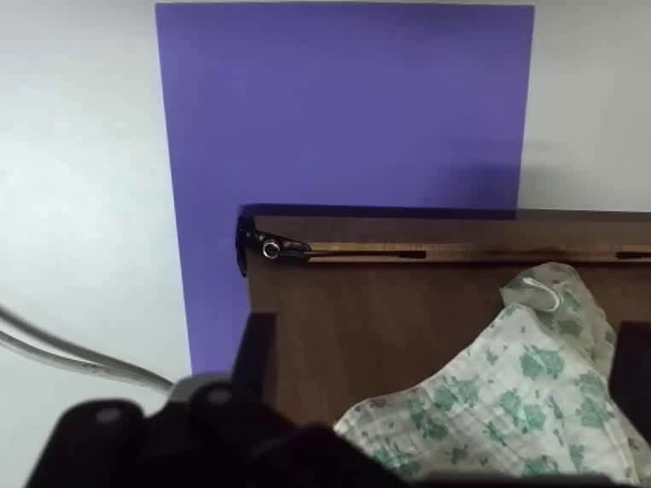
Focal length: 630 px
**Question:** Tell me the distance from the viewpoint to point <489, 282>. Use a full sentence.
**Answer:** The distance from the camera to point <489, 282> is 43.2 centimeters.

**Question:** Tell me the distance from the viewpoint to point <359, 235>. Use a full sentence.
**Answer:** The distance from the camera to point <359, 235> is 43.2 centimeters.

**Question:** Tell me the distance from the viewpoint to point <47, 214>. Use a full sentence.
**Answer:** The distance from the camera to point <47, 214> is 41.7 centimeters.

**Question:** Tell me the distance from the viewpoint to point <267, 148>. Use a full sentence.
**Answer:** The distance from the camera to point <267, 148> is 43.4 centimeters.

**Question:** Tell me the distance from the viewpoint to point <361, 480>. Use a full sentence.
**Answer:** The distance from the camera to point <361, 480> is 8.5 centimeters.

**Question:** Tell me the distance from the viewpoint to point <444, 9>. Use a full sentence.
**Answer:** The distance from the camera to point <444, 9> is 42.8 centimeters.

